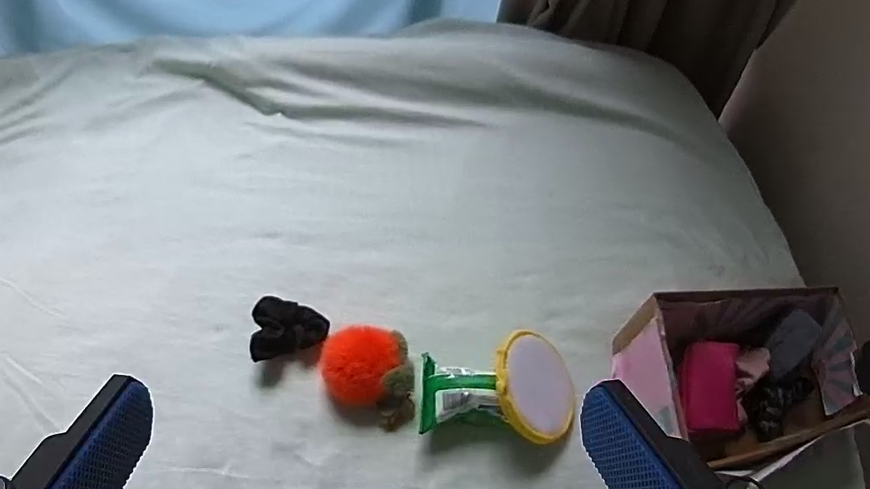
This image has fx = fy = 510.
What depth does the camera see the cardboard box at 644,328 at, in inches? 16.5 inches.
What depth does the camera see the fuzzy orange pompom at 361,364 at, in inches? 16.7 inches.
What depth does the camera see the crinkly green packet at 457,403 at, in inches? 16.1 inches.
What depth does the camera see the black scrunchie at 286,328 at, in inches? 17.9 inches.
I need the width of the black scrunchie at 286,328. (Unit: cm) 6.6 centimeters.
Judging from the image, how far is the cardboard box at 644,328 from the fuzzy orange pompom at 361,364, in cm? 26.2 centimeters.
